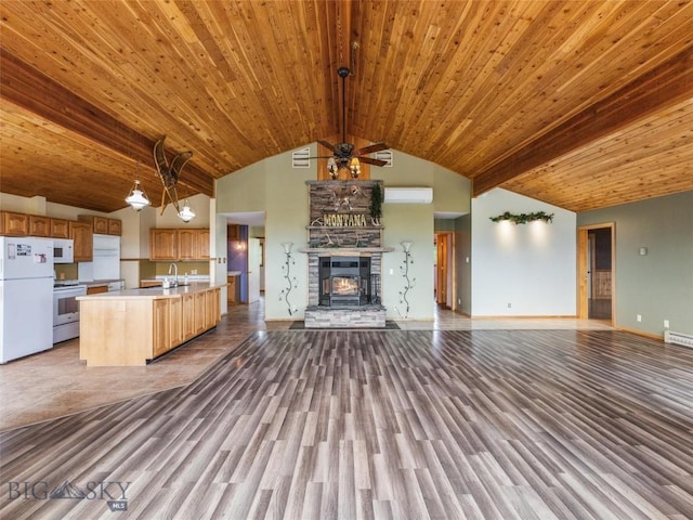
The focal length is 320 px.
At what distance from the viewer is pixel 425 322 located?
7.08 meters

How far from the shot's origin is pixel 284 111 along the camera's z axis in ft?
18.2

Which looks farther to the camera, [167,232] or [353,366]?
[167,232]

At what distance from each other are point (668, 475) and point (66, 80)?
20.3 feet

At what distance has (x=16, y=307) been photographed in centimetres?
441

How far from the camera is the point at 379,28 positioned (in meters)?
3.74

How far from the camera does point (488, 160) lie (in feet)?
20.3

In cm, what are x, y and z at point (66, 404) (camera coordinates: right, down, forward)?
(-269, 139, 304)

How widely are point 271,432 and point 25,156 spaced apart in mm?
5009

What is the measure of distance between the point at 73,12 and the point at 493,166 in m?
6.40

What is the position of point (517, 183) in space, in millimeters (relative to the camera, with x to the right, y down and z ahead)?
(3512, -1572, 6531)

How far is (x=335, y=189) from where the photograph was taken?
7.33 m

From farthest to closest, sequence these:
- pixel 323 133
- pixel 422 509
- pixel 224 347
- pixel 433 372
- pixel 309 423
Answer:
pixel 323 133
pixel 224 347
pixel 433 372
pixel 309 423
pixel 422 509

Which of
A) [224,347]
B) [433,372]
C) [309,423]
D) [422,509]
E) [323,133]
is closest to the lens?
[422,509]

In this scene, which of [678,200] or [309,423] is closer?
[309,423]

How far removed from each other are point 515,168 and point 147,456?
629cm

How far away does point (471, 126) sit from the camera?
517 centimetres

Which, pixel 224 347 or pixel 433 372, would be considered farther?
pixel 224 347

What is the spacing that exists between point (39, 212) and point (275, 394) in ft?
18.5

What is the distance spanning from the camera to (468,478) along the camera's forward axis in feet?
6.63

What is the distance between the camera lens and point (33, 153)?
14.0ft

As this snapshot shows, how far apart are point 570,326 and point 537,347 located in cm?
212

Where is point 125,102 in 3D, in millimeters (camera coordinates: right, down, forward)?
(-2753, -1959, 3943)
